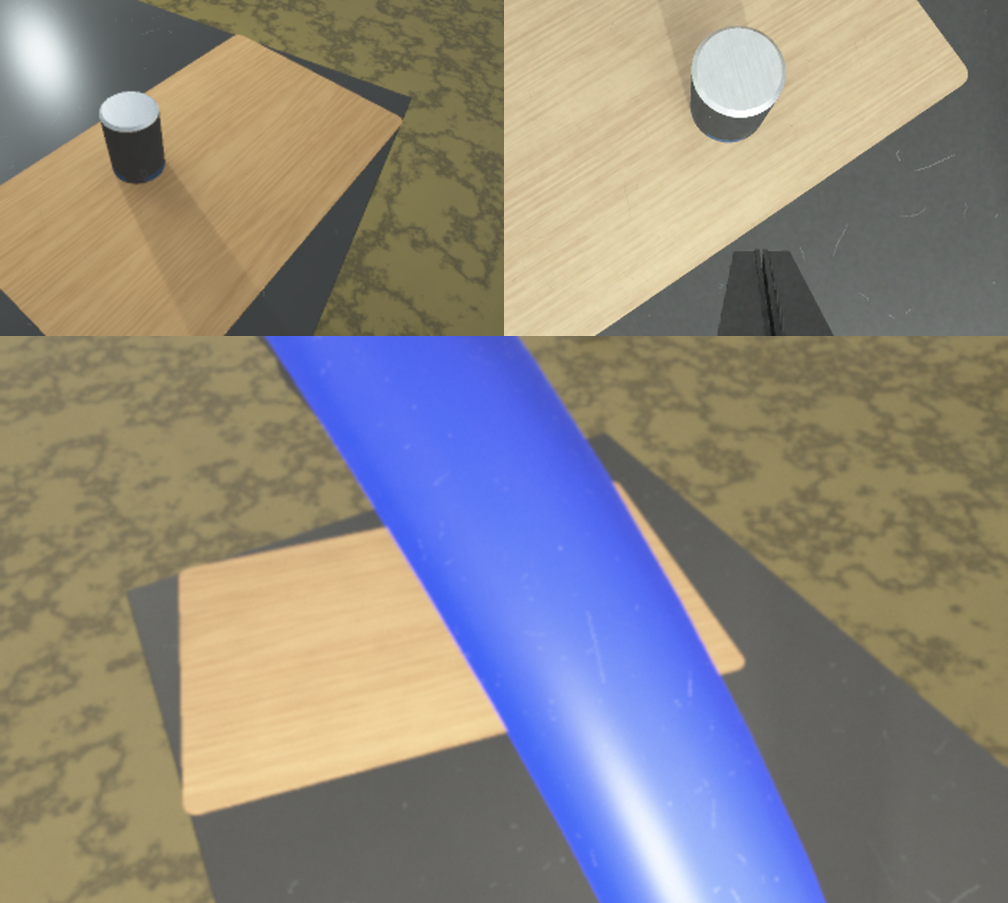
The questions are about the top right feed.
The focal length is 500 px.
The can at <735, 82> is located 0.263 m from the end effector's fingertips.
